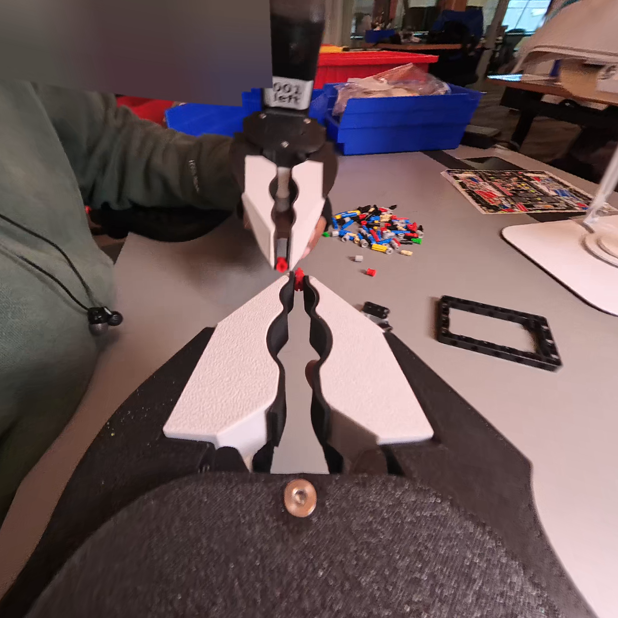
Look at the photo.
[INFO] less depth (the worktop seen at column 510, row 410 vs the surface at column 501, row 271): The worktop seen at column 510, row 410.
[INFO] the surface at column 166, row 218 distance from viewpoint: 13.9 in.
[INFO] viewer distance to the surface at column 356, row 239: 13.8 in.
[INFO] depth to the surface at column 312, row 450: 7.2 in.
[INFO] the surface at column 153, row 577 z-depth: 1.6 in.
